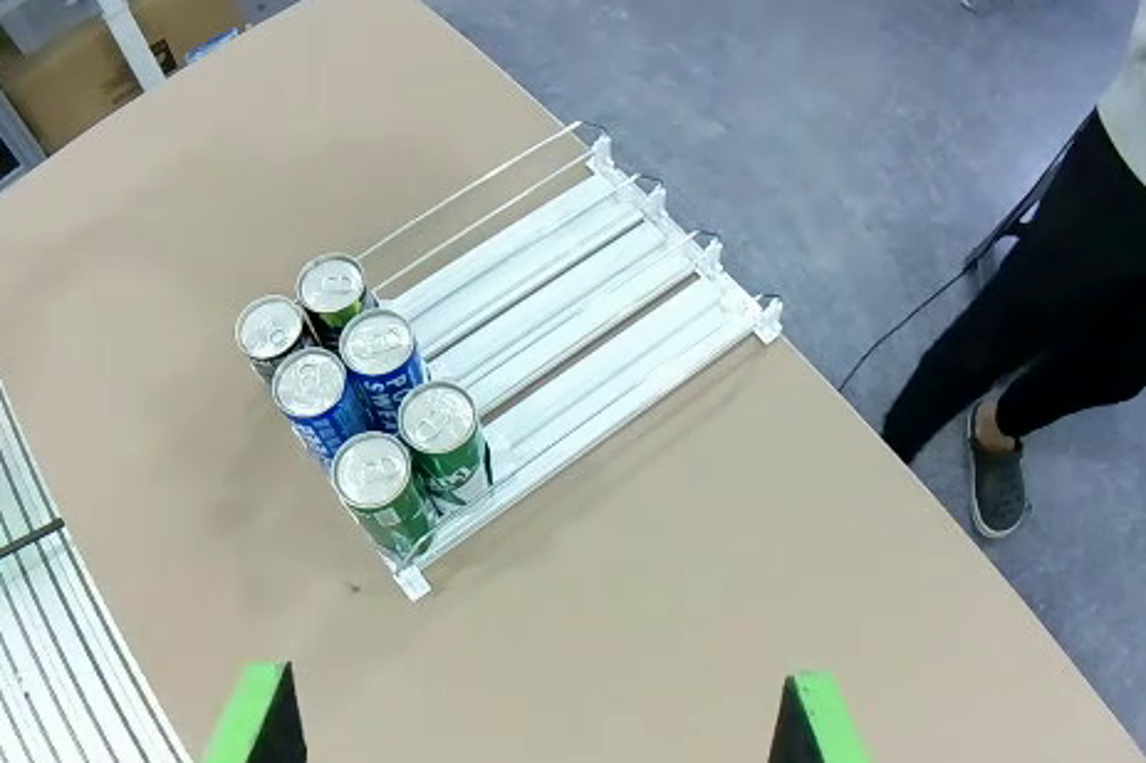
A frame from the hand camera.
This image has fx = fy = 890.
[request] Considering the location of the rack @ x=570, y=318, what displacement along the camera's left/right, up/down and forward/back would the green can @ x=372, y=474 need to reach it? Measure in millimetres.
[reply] Right by 136 mm; up by 124 mm; forward by 188 mm
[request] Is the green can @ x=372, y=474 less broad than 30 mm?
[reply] No
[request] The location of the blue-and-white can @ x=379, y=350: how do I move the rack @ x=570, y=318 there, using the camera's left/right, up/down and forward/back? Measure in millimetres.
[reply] Left by 137 mm; down by 42 mm; back by 155 mm
